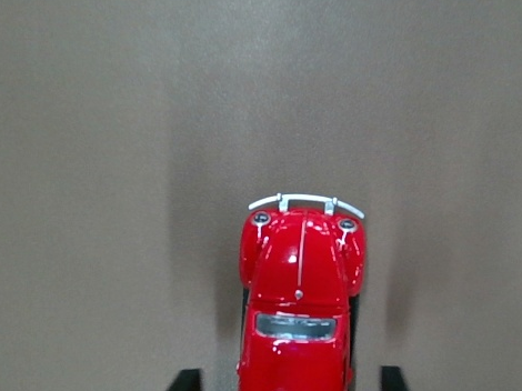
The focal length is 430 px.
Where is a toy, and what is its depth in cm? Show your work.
Pixel: (294, 341)
Edges: (241, 337), (352, 343)
Size in pixels = √((352 - 241)² + (343 - 337)²) = 111 px
Physical size ≈ 3.6 cm
Distance from the camera = focal length × physical size / size in pixels = 430 × 3.6 / 111 = 13.9 cm
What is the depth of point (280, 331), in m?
0.13
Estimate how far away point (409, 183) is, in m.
0.16
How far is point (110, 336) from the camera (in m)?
0.17
